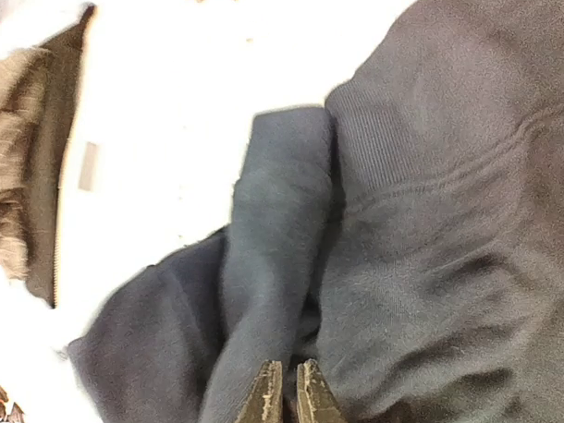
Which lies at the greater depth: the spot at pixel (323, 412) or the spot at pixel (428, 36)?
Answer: the spot at pixel (428, 36)
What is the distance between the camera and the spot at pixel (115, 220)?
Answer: 19.3 centimetres
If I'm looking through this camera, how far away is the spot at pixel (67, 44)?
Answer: 19.1 centimetres
